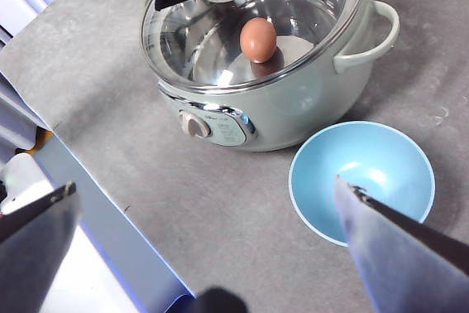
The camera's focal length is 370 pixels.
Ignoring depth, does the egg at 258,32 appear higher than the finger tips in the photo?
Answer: yes
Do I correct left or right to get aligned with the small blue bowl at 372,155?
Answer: right
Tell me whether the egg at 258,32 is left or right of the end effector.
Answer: right
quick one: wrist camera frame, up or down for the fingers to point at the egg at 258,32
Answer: up
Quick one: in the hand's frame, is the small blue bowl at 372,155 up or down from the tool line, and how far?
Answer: 95mm down
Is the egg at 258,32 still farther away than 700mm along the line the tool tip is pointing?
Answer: no
